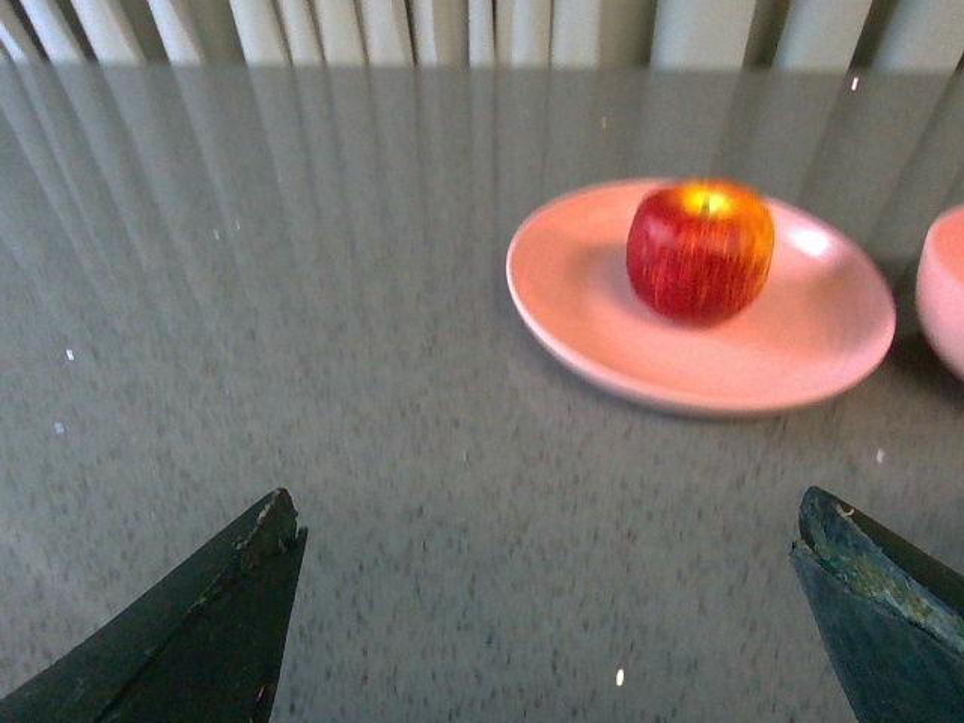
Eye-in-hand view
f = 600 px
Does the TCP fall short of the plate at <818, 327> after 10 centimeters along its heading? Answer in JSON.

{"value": true}

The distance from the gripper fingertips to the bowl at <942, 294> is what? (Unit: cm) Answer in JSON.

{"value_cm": 25.7}

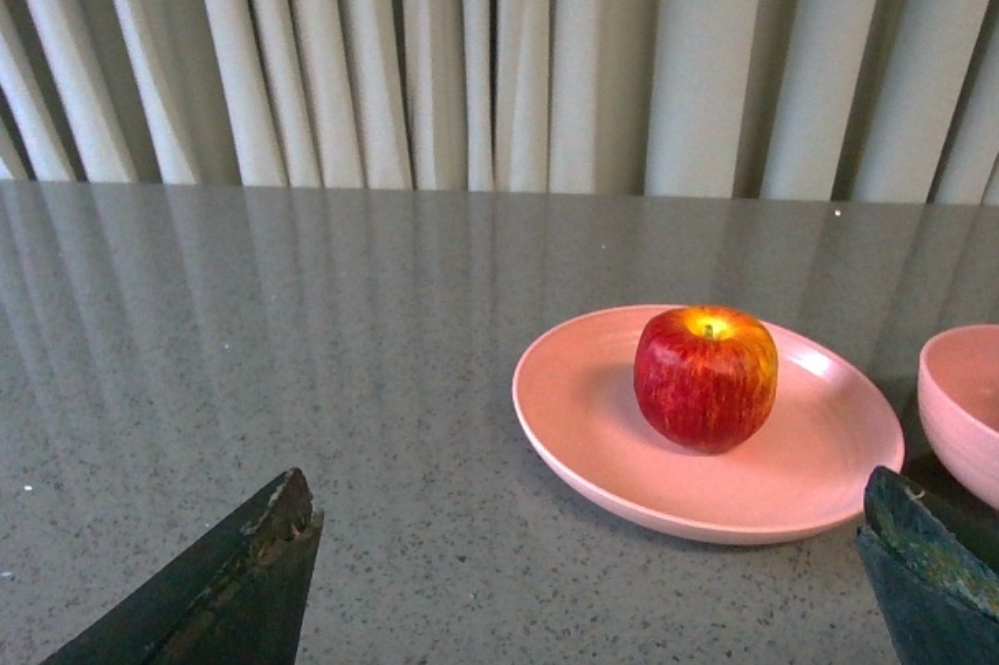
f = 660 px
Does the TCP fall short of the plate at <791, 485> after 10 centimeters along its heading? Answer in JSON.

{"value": true}

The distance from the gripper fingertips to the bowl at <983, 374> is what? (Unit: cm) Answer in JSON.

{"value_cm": 35.3}

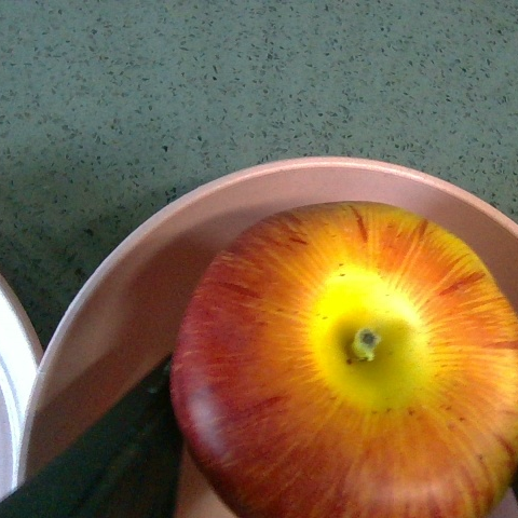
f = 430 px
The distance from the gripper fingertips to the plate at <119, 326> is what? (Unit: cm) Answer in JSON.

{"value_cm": 5.0}

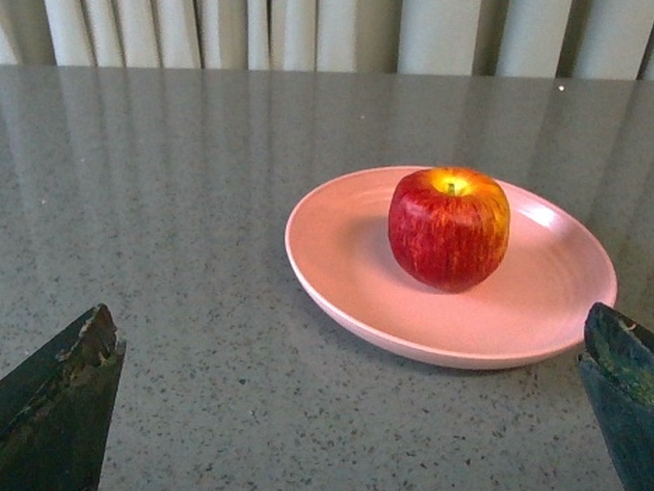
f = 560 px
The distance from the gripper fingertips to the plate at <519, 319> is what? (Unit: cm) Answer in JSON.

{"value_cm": 25.1}

